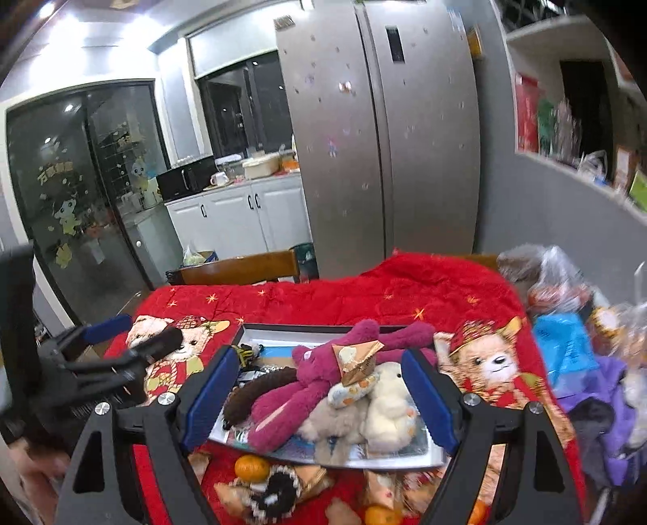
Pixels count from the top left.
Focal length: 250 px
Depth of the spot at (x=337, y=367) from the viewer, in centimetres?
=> around 26.4 cm
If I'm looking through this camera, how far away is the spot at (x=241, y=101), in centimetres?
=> around 165.4 cm
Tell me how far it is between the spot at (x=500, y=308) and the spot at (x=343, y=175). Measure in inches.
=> around 37.1 in
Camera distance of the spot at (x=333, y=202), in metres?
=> around 1.198 m
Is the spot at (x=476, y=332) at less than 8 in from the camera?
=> no
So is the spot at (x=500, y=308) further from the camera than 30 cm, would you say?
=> yes
